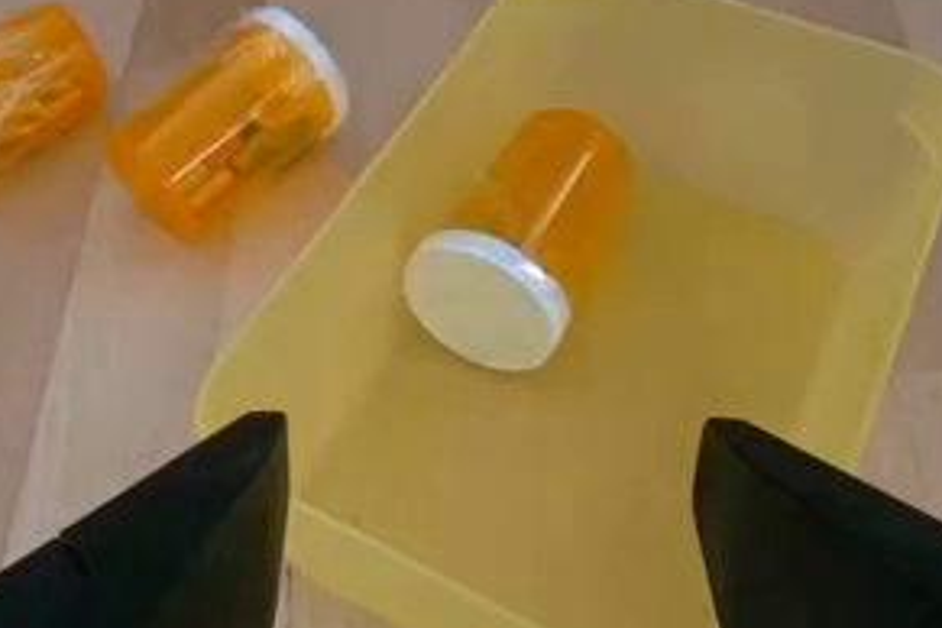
Tell me how far into the scene the white cap near (490, 299) sits, measured from the camera. [meters] Tell me briefly. -> 0.277 m.
Distance of the yellow bin from the lens in meters? Tell me briefly. -> Roughly 0.277 m from the viewpoint.
How wide is the white cap near (490, 299), so I know how far to open the claw in meters? Tell me briefly. -> 0.045 m
I'm wondering how far the yellow bin near (490, 487) is from the white cap near (490, 299). [meters] Answer in a sentence. -> It's about 0.050 m.
